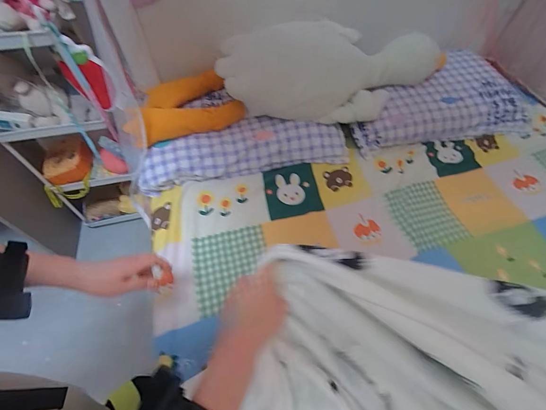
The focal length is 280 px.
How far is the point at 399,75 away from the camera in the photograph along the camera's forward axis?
1.051 metres

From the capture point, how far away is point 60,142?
43.48 inches

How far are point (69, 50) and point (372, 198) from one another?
0.922m

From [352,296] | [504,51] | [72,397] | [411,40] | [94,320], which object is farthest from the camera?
[504,51]

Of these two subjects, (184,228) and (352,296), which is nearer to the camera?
(352,296)

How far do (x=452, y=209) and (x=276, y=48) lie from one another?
2.544ft

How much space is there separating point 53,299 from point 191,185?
0.863 metres

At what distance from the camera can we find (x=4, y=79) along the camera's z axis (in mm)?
828

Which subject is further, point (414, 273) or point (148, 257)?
point (148, 257)

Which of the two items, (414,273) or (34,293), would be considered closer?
(414,273)

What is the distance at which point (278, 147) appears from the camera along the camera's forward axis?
921 millimetres

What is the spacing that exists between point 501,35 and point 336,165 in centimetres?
121.9

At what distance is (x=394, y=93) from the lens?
1.035 meters

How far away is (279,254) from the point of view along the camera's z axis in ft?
1.262

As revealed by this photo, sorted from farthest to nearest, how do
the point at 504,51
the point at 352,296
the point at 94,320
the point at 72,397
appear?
the point at 504,51 → the point at 94,320 → the point at 72,397 → the point at 352,296

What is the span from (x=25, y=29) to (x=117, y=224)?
0.921 meters

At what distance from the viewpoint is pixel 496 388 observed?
0.356 metres

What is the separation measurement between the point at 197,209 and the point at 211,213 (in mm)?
44

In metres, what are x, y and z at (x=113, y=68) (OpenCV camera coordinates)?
(-0.445, -0.382, 0.778)

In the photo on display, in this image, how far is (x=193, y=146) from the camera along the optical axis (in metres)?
0.861

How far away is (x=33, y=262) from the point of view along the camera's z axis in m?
0.397

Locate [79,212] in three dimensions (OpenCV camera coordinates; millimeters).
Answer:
(-909, 37, 1308)

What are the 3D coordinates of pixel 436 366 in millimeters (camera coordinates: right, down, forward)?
(219, 216, 372)
